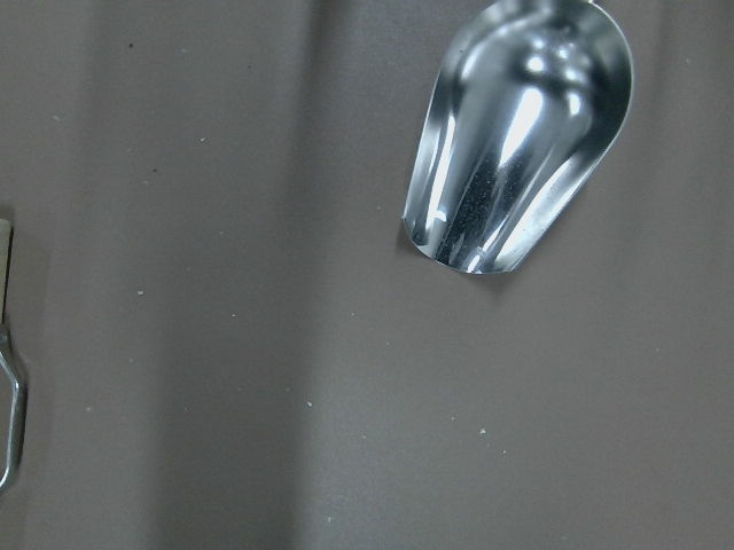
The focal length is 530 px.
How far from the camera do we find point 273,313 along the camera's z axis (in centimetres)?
30.4

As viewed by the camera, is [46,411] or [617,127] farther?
[46,411]

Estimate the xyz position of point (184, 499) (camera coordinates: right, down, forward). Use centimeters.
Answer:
(-10.6, 13.0, 30.5)

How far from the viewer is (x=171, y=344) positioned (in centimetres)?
30.4

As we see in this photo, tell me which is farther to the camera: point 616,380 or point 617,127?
point 616,380

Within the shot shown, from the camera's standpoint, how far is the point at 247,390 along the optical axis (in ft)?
0.998

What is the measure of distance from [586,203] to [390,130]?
0.119 meters

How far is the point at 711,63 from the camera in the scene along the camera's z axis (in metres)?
0.300

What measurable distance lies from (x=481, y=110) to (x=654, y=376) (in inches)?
7.11

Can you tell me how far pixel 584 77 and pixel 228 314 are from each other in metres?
0.229

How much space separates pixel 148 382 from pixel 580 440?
0.250 metres

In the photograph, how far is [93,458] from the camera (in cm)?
30.5

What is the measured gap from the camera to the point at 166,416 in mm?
304

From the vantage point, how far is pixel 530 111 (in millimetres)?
274

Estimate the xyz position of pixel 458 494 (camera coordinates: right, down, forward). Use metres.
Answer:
(0.052, 0.127, 0.305)

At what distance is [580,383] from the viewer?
304 mm

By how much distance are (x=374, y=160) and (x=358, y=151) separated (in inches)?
0.41

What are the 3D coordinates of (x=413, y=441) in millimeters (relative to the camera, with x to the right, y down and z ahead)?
(26, 97, 304)

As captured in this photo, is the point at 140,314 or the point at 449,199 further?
the point at 140,314

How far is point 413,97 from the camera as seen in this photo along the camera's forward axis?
30.1 centimetres

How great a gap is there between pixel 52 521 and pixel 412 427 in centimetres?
21.5
